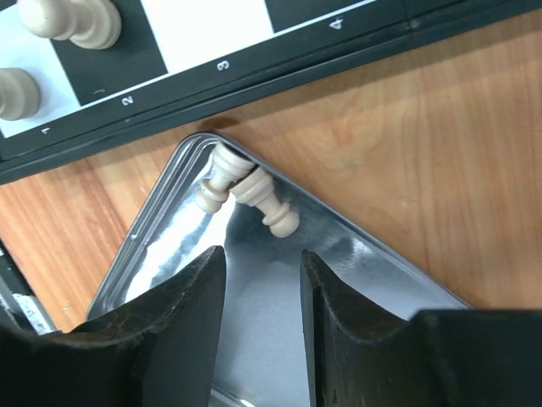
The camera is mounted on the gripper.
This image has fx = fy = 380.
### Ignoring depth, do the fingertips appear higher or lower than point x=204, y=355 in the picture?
The fingertips are higher in the picture.

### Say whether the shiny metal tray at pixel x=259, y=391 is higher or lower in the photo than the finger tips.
The shiny metal tray at pixel x=259, y=391 is lower in the photo.

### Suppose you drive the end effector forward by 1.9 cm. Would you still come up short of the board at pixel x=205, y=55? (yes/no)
Yes.

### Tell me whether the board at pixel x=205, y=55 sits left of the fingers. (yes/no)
Yes.

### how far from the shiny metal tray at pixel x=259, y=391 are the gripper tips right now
0.084 m, roughly.

